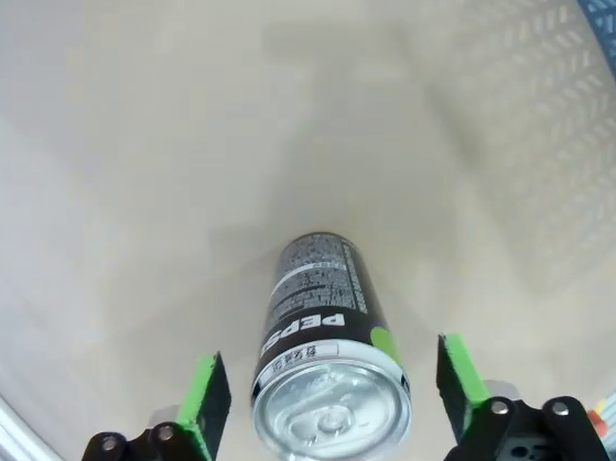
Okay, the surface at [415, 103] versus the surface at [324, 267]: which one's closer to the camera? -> surface at [324, 267]
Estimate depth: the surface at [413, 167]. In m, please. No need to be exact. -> 0.23
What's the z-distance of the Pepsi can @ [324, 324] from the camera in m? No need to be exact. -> 0.12
